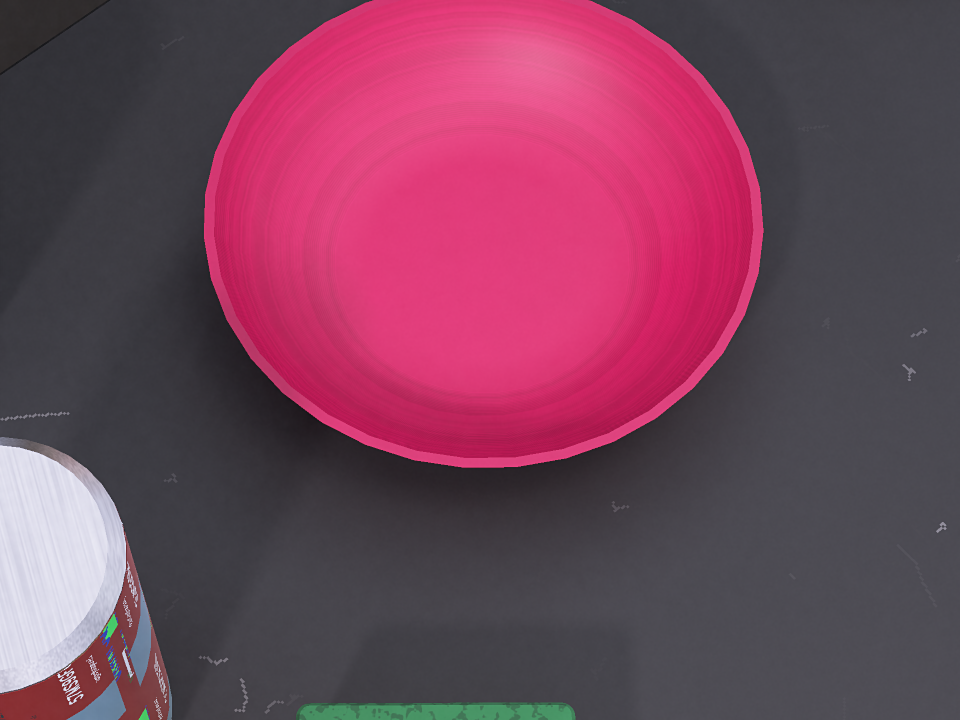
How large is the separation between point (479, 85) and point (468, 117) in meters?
0.011

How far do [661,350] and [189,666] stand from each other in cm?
16.7

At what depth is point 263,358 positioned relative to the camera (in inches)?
27.59

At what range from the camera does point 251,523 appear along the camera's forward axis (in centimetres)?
71.4

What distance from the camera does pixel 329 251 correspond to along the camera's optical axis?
74.9 cm

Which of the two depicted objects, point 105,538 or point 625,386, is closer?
point 105,538

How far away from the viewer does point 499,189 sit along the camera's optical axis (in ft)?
2.498

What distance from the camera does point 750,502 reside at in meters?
0.720

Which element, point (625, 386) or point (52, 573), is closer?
point (52, 573)

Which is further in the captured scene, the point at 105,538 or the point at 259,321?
the point at 259,321

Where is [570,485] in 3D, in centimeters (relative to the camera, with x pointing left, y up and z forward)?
(-2.7, -3.7, 72.1)

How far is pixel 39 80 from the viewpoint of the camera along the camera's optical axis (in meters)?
0.781

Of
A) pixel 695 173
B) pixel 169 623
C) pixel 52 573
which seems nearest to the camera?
pixel 52 573

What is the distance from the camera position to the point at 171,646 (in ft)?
2.286

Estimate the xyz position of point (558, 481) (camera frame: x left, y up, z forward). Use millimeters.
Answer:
(-23, -36, 722)

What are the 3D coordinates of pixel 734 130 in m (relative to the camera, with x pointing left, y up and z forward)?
(-0.077, 0.069, 0.738)

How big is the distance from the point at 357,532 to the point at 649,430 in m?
0.093

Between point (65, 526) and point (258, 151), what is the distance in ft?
0.637

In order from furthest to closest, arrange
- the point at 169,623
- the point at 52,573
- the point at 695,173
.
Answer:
the point at 695,173
the point at 169,623
the point at 52,573

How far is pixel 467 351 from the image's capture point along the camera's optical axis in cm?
73.6

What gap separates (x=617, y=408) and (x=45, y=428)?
0.170m

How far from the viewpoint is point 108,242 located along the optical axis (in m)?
0.755

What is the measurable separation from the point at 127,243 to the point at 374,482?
0.367ft
